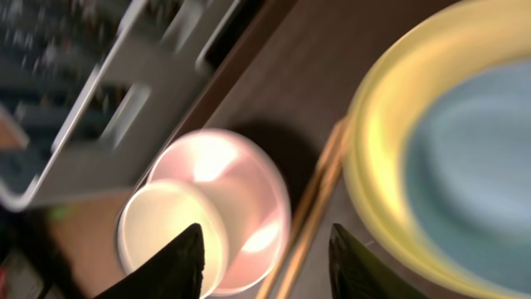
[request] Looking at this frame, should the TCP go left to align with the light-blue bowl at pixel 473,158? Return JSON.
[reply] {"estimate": false}
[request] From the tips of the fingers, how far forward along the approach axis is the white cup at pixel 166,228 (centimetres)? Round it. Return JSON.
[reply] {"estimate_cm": 6}
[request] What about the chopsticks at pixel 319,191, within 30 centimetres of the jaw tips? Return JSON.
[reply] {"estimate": true}
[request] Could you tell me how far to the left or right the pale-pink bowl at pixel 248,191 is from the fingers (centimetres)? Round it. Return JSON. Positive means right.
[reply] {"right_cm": -1}
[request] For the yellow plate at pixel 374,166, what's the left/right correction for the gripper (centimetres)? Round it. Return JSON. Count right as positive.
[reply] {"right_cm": 8}
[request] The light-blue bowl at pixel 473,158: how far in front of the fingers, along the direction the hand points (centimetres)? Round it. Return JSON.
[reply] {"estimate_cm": 9}
